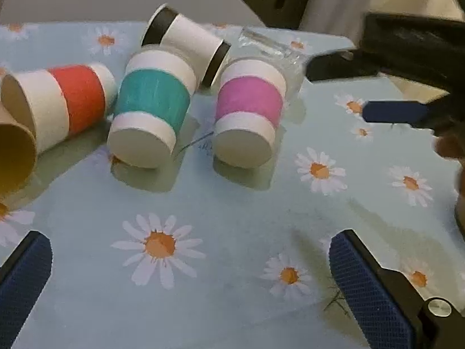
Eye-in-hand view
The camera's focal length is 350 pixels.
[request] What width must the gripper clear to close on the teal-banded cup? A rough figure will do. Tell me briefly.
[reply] 6 centimetres wide.
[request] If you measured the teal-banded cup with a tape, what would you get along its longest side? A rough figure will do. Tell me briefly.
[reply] 11 centimetres.
